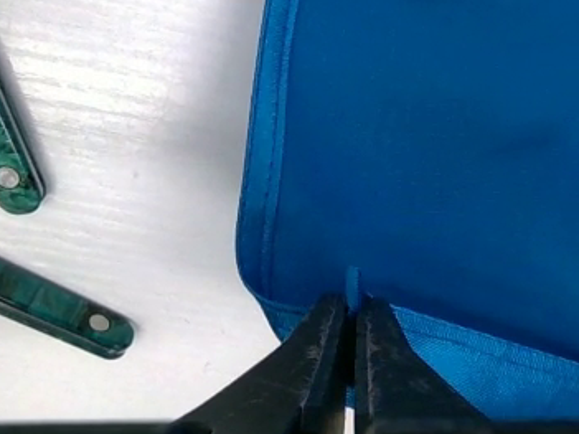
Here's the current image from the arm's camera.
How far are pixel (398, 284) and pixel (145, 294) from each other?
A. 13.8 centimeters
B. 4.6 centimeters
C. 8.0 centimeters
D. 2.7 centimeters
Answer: C
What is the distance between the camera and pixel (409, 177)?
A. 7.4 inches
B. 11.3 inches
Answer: A
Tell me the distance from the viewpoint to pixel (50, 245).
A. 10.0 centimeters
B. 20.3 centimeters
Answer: B
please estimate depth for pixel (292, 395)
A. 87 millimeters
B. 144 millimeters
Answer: A
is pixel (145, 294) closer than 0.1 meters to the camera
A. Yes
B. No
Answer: B
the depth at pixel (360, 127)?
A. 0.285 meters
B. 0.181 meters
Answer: B
